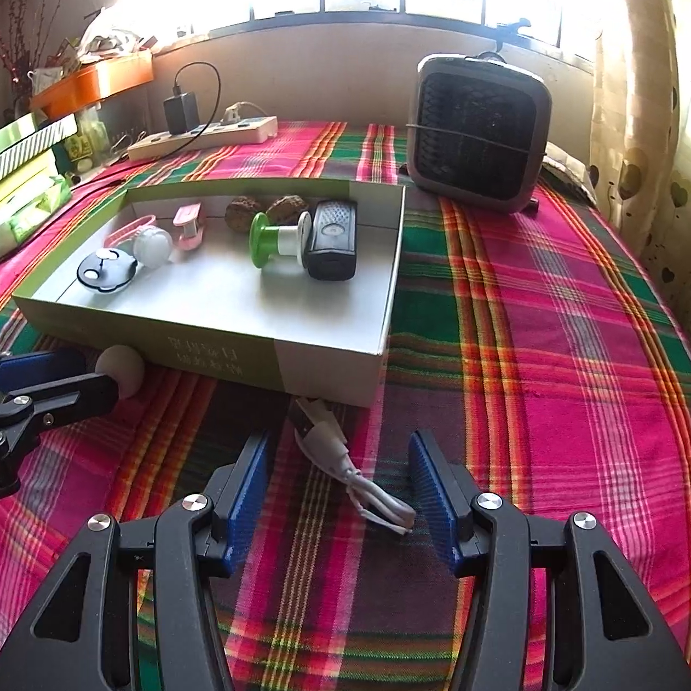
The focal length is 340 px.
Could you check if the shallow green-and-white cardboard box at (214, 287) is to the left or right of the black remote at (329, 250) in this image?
left
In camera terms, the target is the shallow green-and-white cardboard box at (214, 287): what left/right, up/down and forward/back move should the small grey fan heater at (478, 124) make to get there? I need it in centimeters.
left: 17.9 centimeters; down: 13.5 centimeters; back: 1.2 centimeters
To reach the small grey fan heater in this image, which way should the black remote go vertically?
up
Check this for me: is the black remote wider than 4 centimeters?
no
